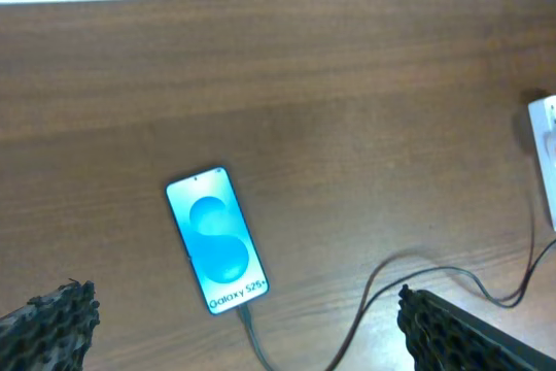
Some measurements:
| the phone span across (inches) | 2.9 |
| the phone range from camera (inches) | 15.1 |
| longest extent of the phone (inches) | 6.2 |
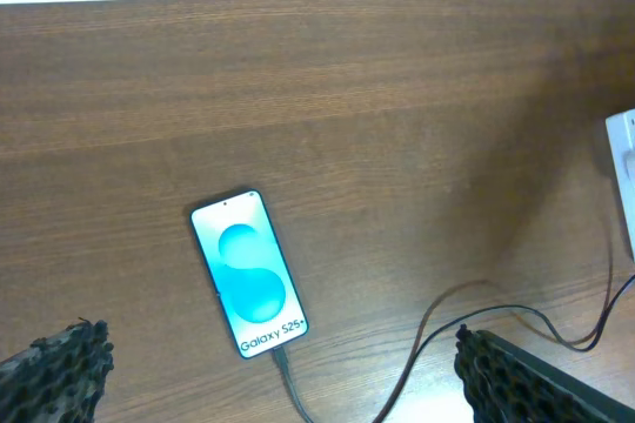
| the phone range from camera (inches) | 15.1 |
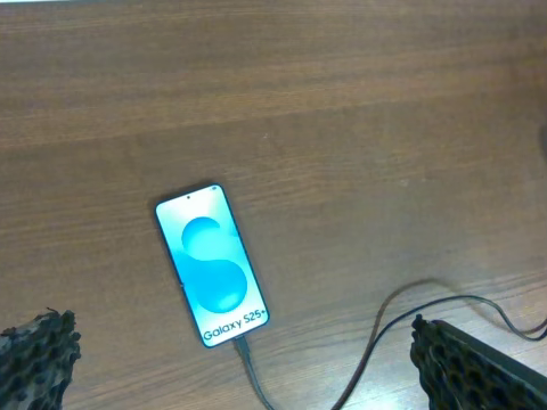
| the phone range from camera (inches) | 15.1 |
